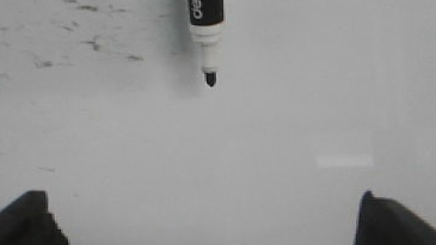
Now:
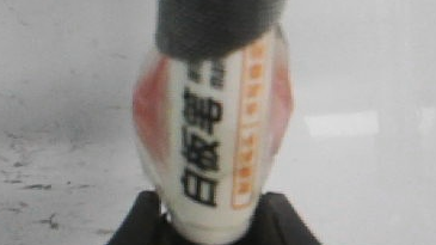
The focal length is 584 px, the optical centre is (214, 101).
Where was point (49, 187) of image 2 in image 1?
[96, 8]
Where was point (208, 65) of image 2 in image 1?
moved
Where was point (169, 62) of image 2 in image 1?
moved
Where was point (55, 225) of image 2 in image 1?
[97, 47]
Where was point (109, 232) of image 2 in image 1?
[137, 59]
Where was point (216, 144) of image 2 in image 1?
moved
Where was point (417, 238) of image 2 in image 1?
[378, 87]
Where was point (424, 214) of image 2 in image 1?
[383, 62]
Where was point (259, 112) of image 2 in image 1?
moved
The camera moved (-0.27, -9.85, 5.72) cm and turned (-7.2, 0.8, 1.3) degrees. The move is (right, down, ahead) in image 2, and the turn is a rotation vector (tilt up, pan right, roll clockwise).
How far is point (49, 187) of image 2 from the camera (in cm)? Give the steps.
Same point in image 1: (96, 8)
Lens distortion: small
Corrected for the turn = (96, 8) rotated by (7.2, -0.8, -1.3) degrees = (81, -67)
Shift in y = -67 - 187 = -254 px
Pixels from centre = -67 - 101 = -168 px
Depth = (focal length × move down - pixels from centre × move ahead) / shift = (584 × (-9.85) - (-168) × 5.72) / (-254) = (-5752.4 - (-960.96)) / (-254) = -4791.44 / (-254) = 18.9 cm
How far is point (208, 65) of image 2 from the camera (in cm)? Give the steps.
Same point in image 1: it moved, so can't triangulate
Estimated depth ≈ 8.5 cm
